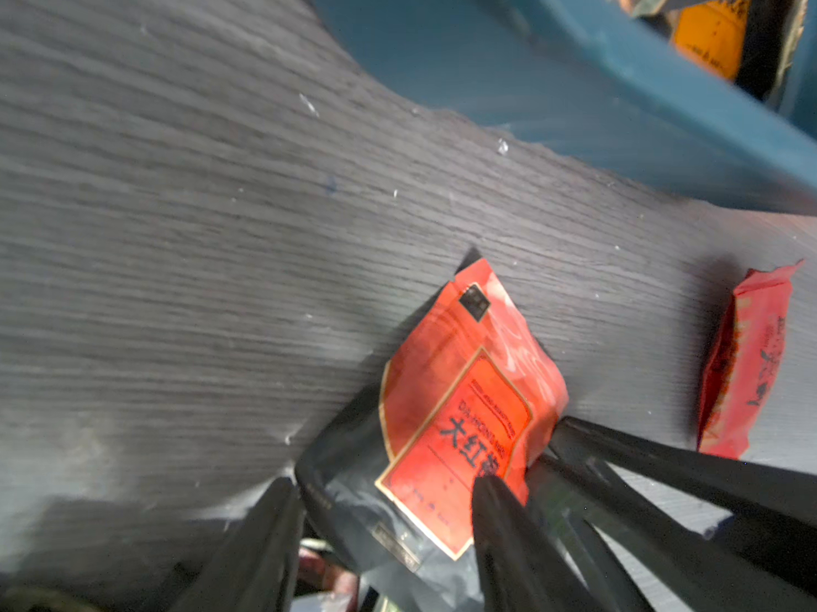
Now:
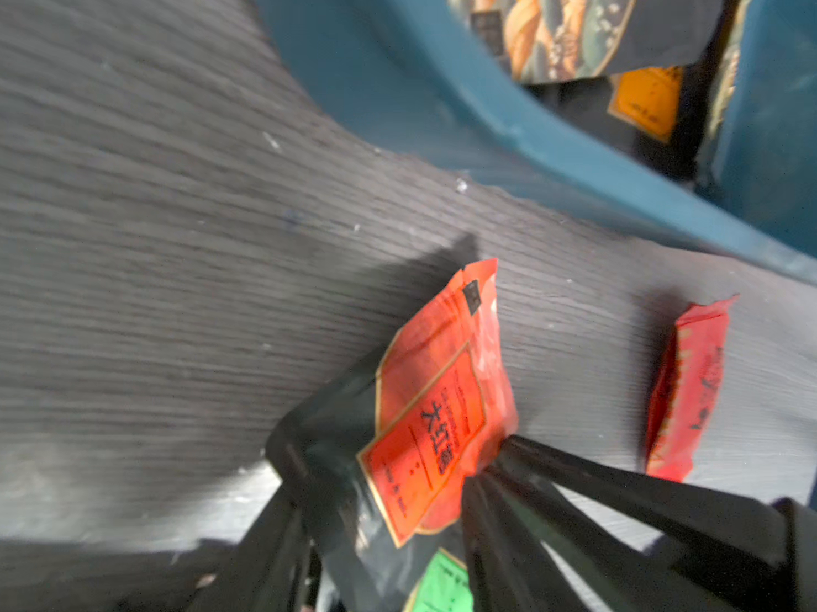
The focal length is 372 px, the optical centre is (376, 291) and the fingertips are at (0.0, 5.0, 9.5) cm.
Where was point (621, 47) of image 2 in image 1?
out of view
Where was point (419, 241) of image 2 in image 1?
[459, 207]
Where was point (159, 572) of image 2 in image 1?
[212, 538]
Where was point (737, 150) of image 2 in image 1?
[806, 98]
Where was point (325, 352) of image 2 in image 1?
[366, 323]
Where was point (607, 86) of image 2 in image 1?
[665, 25]
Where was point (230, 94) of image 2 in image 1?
[265, 54]
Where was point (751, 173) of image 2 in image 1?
out of view
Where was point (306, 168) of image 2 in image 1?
[343, 131]
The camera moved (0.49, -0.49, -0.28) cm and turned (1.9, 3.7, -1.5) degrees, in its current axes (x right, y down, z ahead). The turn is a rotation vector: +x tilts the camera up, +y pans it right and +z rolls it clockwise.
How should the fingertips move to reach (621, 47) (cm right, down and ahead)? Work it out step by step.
In image 1: out of view, so can't triangulate
Estimated depth ≈ 10.5 cm
Right of the camera ≈ 6.9 cm
Down from the camera ≈ -6.5 cm
Offset = (right, down, depth) − fingertips = (6.9, -6.5, 10.5) − (0.0, 5.0, 9.5) = (6.9, -11.5, 1.0) cm
Between the fingers? no
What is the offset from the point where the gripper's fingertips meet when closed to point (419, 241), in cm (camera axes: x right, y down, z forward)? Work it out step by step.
In image 1: (459, 207)
Lens distortion: small
Corrected for the turn = (459, 207) rotated by (-1.9, -3.7, 1.5) degrees = (436, 223)
Parallax in y = 223 − 241 = -18 px
Pixels from centre = 223 − 291 = -68 px
Depth = (focal length × move down − pixels from centre × move ahead) ÷ parallax = (372 × (-0.49) − (-68) × (-0.28)) ÷ (-18) = (-182.28 − 19.04) ÷ (-18) = -201.32 ÷ (-18) = 11.2 cm
Right of the camera = (x − centre x) × depth ÷ focal length = (419 − 376) × 11.2 ÷ 372 = 1.3 cm
Down from the camera = (y − centre y) × depth ÷ focal length = (241 − 291) × 11.2 ÷ 372 = -1.5 cm
Offset = (right, down, depth) − fingertips = (1.3, -1.5, 11.2) − (0.0, 5.0, 9.5) = (1.3, -6.5, 1.7) cm
Between the fingers? no
